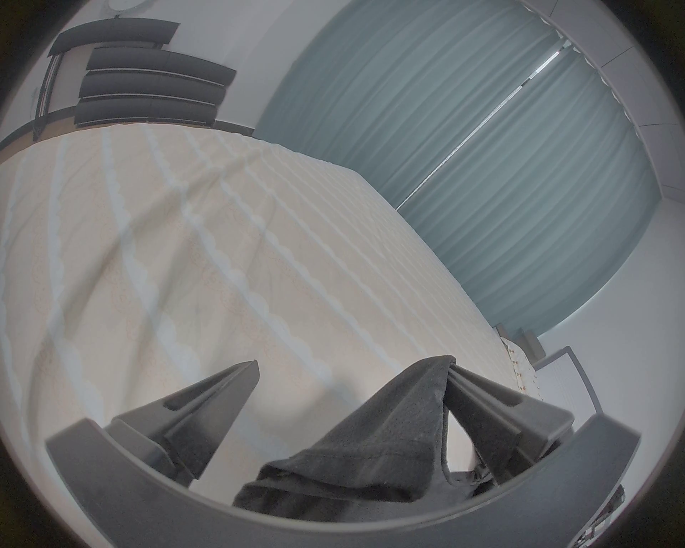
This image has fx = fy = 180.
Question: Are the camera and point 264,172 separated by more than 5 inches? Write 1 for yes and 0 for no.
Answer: 1

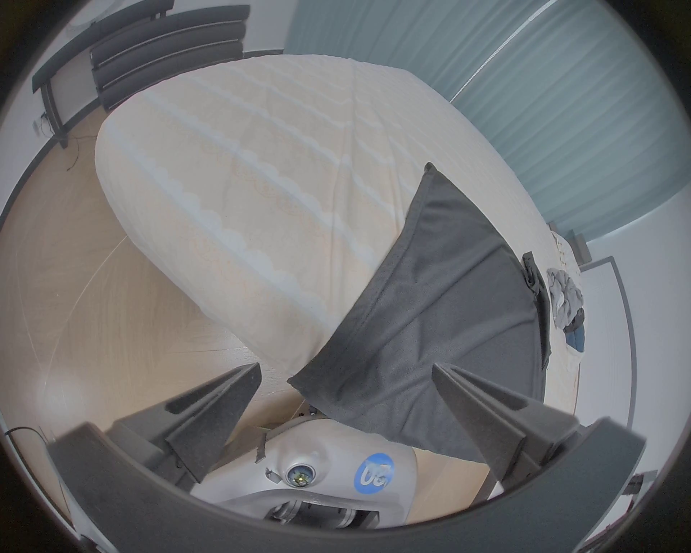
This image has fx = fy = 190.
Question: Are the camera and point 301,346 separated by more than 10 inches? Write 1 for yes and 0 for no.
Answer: 0

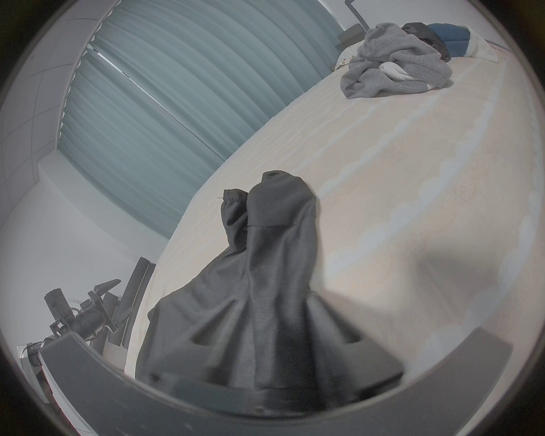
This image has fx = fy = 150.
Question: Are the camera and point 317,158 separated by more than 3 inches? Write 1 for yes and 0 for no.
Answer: 1

